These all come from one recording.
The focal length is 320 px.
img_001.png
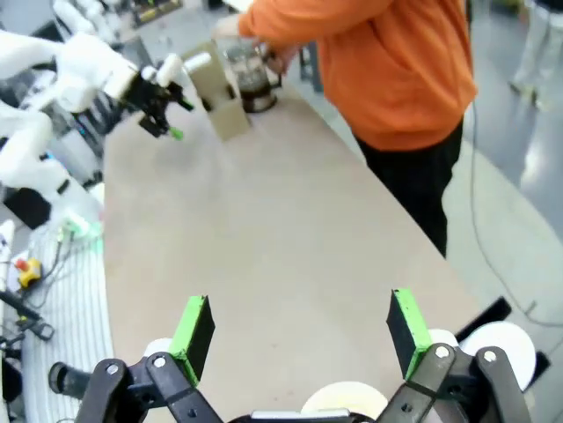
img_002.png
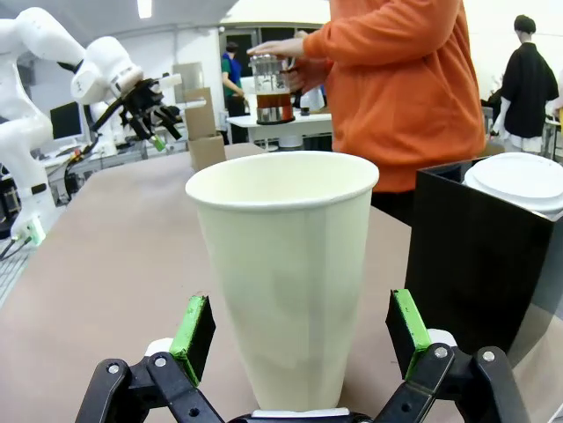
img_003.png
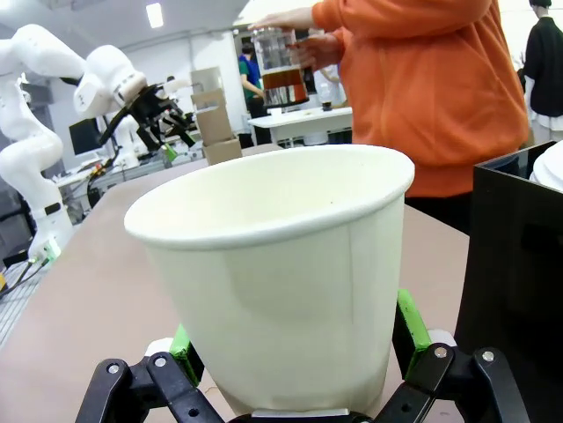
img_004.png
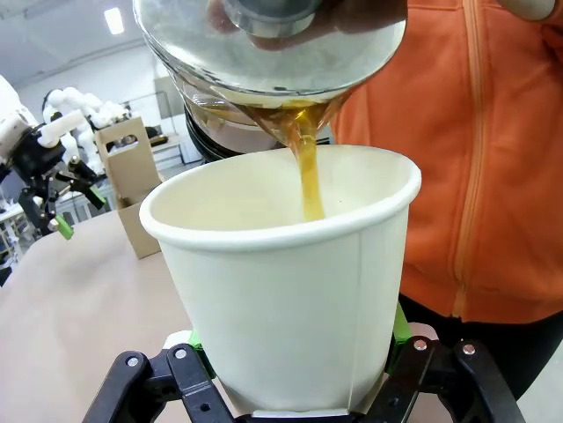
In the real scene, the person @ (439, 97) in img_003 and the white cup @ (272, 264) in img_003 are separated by 0.463 metres, point to point.
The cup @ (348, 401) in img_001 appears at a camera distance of 0.261 metres.
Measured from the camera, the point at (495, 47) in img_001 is 2.313 metres away.
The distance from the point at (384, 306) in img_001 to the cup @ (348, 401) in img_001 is 0.226 metres.
